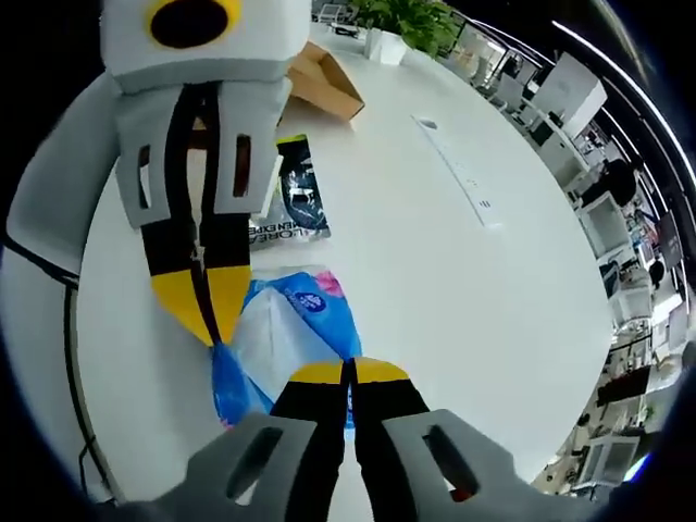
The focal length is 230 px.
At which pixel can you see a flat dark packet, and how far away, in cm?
(291, 201), 23.5 cm

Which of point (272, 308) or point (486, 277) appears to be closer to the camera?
point (272, 308)

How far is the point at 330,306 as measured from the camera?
15.0 cm

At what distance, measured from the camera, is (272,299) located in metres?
0.141

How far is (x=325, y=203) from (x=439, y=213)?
14.9 cm

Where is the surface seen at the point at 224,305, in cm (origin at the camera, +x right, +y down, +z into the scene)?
(-5.9, 2.3, 9.5)

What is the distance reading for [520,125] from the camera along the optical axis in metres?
2.256

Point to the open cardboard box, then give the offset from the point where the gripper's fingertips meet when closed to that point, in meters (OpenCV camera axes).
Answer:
[326,85], offset (-0.040, -0.278, 0.107)

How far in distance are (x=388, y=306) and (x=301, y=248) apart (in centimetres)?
10.0

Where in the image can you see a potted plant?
(397, 23)

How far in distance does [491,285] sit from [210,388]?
0.327m

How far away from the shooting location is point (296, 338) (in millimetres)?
131

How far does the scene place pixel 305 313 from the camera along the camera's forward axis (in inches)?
5.56

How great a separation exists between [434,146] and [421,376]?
1.202 ft

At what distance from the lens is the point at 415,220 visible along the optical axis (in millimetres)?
266

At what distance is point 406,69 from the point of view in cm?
59.5

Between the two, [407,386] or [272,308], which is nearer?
[407,386]

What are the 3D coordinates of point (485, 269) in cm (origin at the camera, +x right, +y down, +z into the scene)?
(17.7, 1.5, 26.1)

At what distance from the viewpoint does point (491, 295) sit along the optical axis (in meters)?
0.245

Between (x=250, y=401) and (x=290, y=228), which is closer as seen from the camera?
(x=250, y=401)
